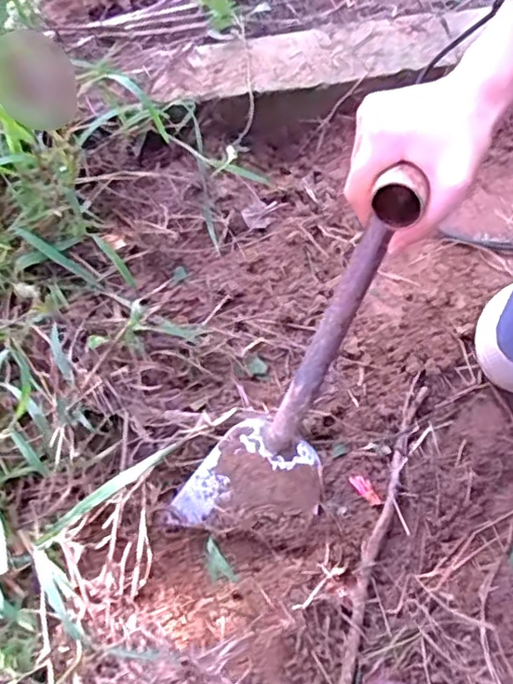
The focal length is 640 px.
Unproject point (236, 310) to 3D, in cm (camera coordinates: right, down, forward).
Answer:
(-1.6, -2.6, 56.6)

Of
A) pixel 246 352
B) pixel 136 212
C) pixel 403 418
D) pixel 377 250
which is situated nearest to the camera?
pixel 377 250

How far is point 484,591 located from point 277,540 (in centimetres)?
15.1

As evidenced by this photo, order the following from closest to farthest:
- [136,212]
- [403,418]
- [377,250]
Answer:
[377,250]
[403,418]
[136,212]

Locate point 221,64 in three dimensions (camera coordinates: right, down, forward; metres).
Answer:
(-0.032, -0.273, 0.647)

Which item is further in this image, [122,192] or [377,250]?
[122,192]

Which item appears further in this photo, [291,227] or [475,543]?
[291,227]

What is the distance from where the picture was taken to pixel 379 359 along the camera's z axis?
0.526 m

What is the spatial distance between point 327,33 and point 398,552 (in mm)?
501

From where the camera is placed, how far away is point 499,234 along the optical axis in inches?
23.15

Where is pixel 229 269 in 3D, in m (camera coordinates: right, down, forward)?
(-0.022, -0.064, 0.586)

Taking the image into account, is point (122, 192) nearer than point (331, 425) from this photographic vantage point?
No

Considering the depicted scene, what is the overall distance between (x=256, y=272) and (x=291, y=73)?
20.4 centimetres

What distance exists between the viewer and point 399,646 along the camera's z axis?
16.51 inches

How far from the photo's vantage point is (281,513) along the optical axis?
466 millimetres

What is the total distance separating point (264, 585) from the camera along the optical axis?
0.459 metres

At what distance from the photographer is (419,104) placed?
1.210 feet

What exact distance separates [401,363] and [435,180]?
0.200 m

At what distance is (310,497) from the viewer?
466 millimetres

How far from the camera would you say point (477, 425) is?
501 millimetres

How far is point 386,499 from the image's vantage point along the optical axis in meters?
0.463

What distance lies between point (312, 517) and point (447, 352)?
0.592 ft

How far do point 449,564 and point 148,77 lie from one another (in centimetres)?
51.9
